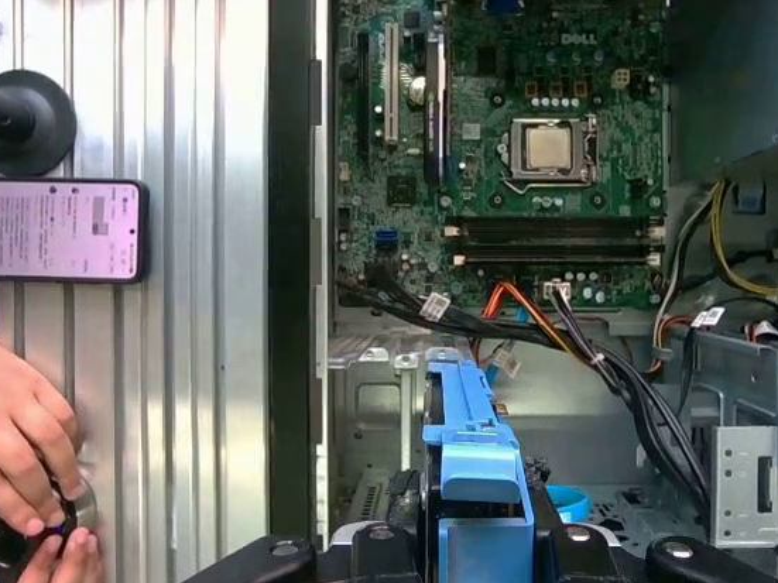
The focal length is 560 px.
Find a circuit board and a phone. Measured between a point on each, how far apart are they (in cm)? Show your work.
Circuit board: at (568, 72), depth ~ 41.6 cm
Phone: at (75, 230), depth ~ 42.2 cm
Gap in the image plane ~ 39.2 cm
Depth gap = 42.2 - 41.6 = 0.6 cm
Straight-line distance = sqrt(gap in the image plane**2 + depth gap**2) = sqrt(39.2**2 + 0.6**2) = 39.2 cm
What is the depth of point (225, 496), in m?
0.437
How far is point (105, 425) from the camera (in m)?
0.436
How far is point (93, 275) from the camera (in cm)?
42.2
